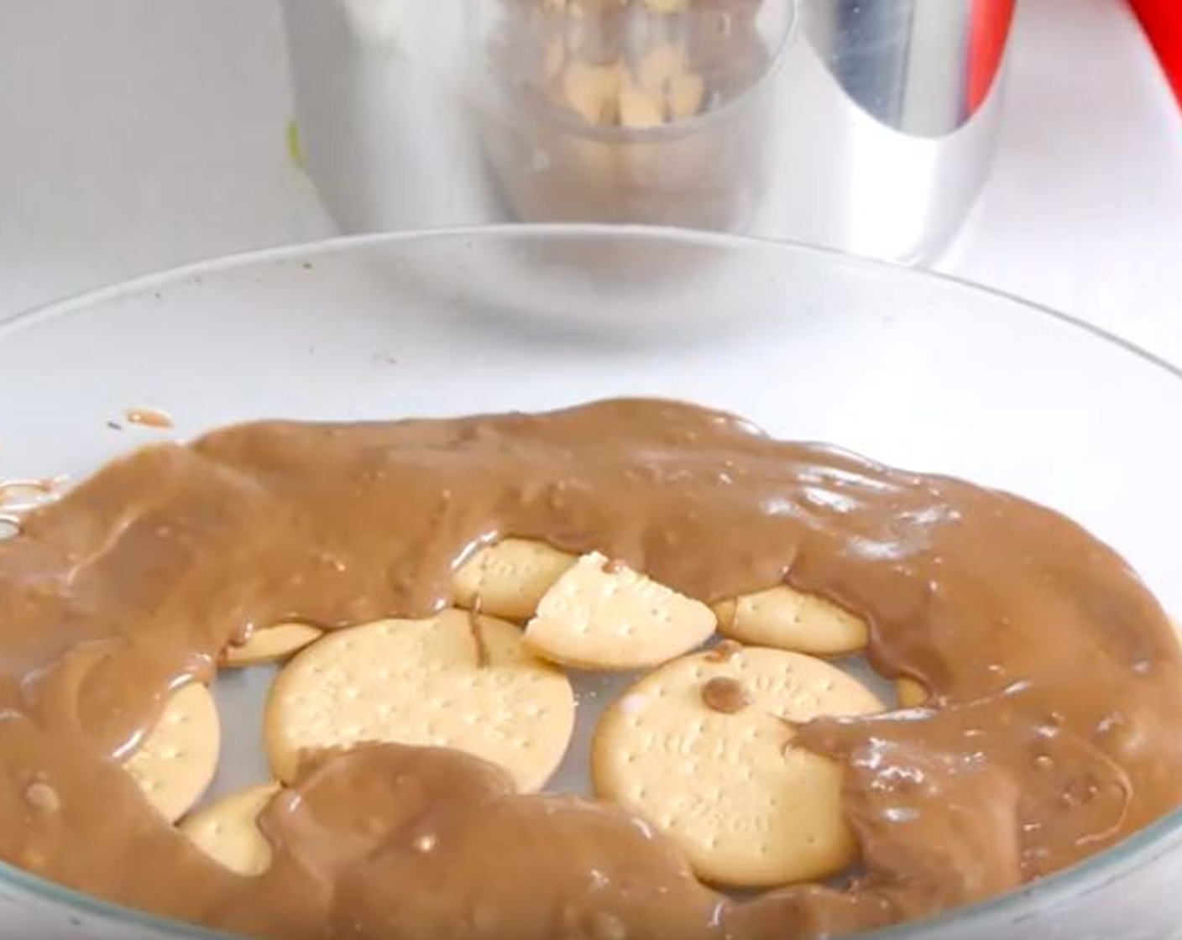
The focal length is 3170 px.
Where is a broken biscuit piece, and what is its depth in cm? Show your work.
Location: (614, 618)
Endpoints: (530, 621), (714, 624)
Span in pixels = √((714 - 530)² + (624 - 621)²) = 184 px
Physical span ≈ 4.0 cm
Distance = focal length × physical span / span in pixels = 3170 × 4.0 / 184 = 68.9 cm
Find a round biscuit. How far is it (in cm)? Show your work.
Location: (425, 696)
Endpoints: (271, 691), (573, 700)
Span in pixels = √((573 - 271)² + (700 - 691)²) = 302 px
Physical span ≈ 6.5 cm
Distance = focal length × physical span / span in pixels = 3170 × 6.5 / 302 = 68.2 cm
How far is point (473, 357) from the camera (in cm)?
76.9
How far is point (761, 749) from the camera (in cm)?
66.2
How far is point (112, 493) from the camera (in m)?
0.721
